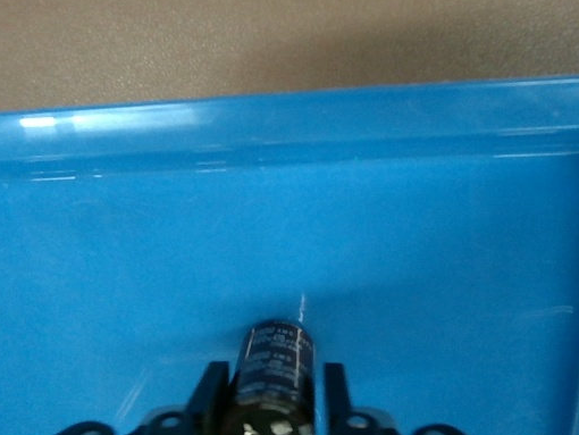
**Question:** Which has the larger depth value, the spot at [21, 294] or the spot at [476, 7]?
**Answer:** The spot at [21, 294].

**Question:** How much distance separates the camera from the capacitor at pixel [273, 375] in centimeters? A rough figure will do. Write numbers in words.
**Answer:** Fourteen centimetres.

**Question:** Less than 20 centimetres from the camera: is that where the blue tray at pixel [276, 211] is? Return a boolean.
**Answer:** True

